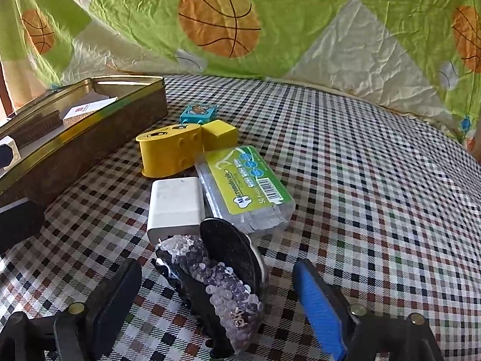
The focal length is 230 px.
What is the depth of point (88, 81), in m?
0.34
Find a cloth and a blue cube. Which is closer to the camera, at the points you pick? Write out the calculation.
Cloth: at (397, 218), depth ≈ 16.3 cm
Blue cube: at (197, 112), depth ≈ 23.0 cm
Comparison: 16.3 < 23.0
Closer to the camera: cloth
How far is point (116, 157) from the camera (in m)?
0.23
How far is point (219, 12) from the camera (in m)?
0.32
